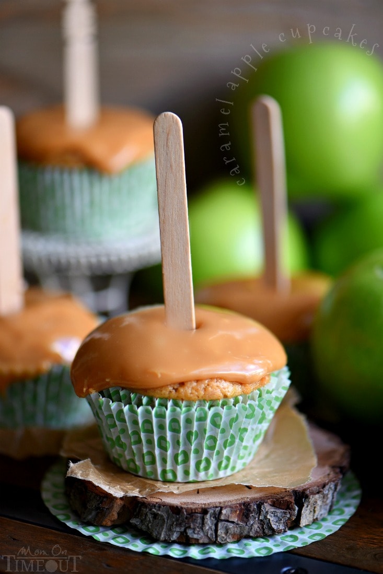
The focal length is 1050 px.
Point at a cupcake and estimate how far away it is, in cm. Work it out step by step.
Location: (181, 390)
Endpoints: (74, 387), (284, 394)
Size in the image = sqrt((284 - 74)^2 + (394 - 387)^2) = 210 px
True size ≈ 7.3 cm
Depth = focal length * true size / size in the image = 1050 * 7.3 / 210 = 36.5 cm
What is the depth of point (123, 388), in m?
0.364
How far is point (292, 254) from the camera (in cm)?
59.2
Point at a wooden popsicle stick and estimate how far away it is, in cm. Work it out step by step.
Location: (174, 222)
Endpoints: (165, 112), (183, 329)
Size in the image = sqrt((183 - 165)^2 + (329 - 112)^2) = 218 px
True size ≈ 7.5 cm
Depth = focal length * true size / size in the image = 1050 * 7.5 / 218 = 36.1 cm
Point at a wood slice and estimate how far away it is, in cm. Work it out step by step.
Location: (221, 504)
Endpoints: (81, 520), (338, 488)
Size in the image = sqrt((338 - 81)^2 + (520 - 488)^2) = 259 px
True size ≈ 9.0 cm
Depth = focal length * true size / size in the image = 1050 * 9.0 / 259 = 36.5 cm
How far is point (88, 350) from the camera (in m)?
0.370
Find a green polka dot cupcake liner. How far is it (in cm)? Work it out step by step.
Location: (185, 431)
Endpoints: (102, 438), (269, 422)
Size in the image = sqrt((269 - 102)^2 + (438 - 422)^2) = 168 px
True size ≈ 5.9 cm
Depth = focal length * true size / size in the image = 1050 * 5.9 / 168 = 36.9 cm
